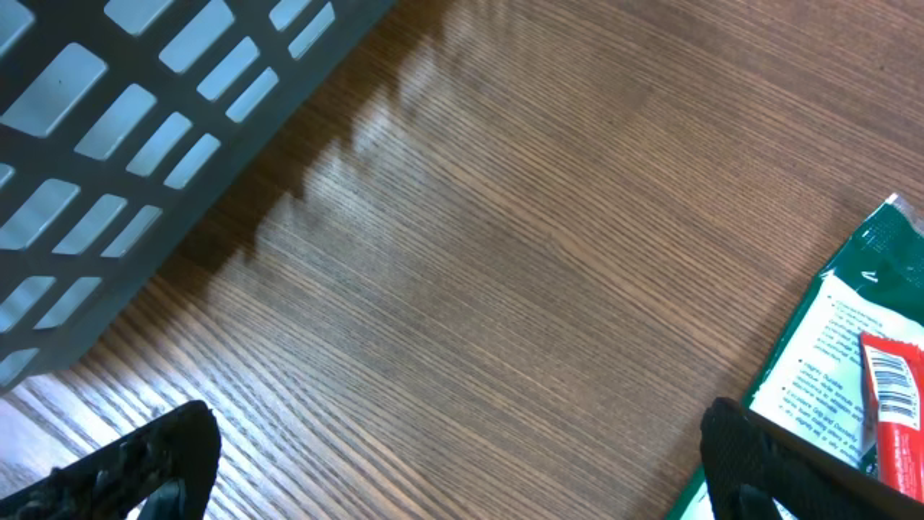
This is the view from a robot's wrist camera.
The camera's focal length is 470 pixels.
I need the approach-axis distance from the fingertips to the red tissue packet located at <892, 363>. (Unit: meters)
0.089 m forward.
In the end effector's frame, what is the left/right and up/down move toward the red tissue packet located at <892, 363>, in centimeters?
Move 18.4 cm right and 5.4 cm down.
